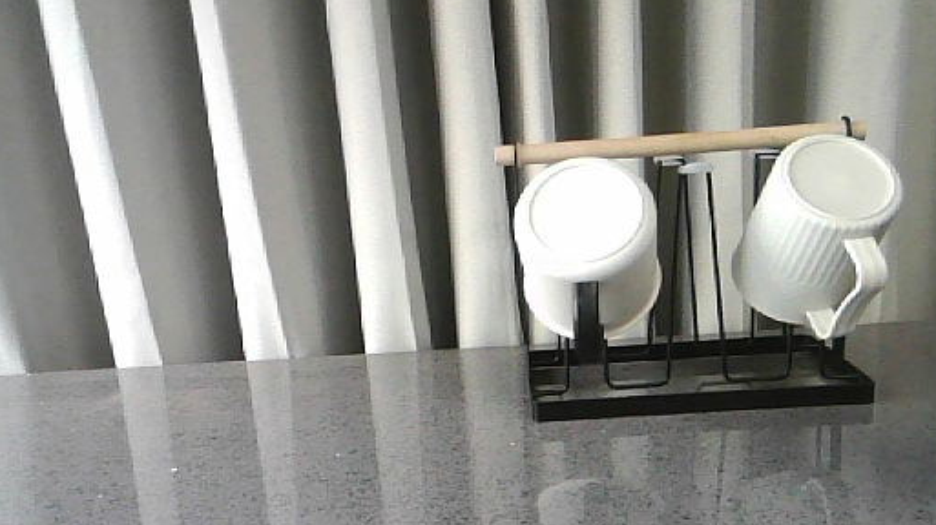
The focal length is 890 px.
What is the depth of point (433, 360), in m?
0.764
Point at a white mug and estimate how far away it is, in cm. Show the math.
Location: (809, 267)
Edges: (786, 322), (862, 142)
Size in the image = sqrt((862 - 786)^2 + (322 - 142)^2) = 195 px
Actual size ≈ 12.0 cm
Depth = focal length * actual size / size in the image = 890 * 12.0 / 195 = 54.8 cm
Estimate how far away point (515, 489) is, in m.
0.500
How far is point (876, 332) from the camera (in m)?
0.756
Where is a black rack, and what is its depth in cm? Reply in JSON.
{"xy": [772, 367], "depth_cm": 66.2}
